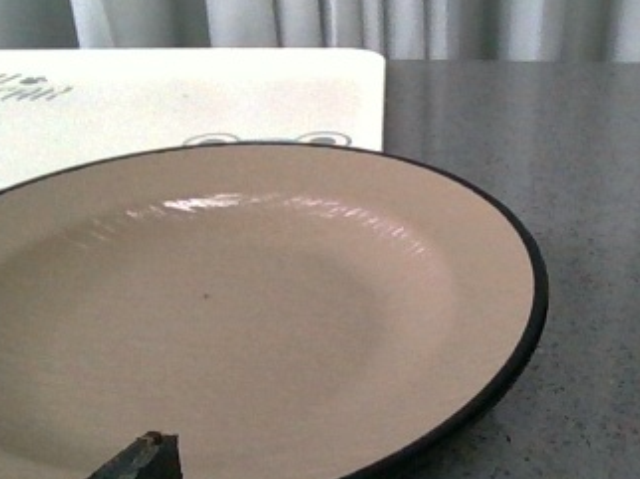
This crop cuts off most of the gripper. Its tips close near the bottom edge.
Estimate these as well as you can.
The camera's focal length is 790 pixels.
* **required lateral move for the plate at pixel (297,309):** left
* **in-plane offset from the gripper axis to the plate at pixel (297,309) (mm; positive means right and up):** (-55, -91)
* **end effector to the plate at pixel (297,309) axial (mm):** 180
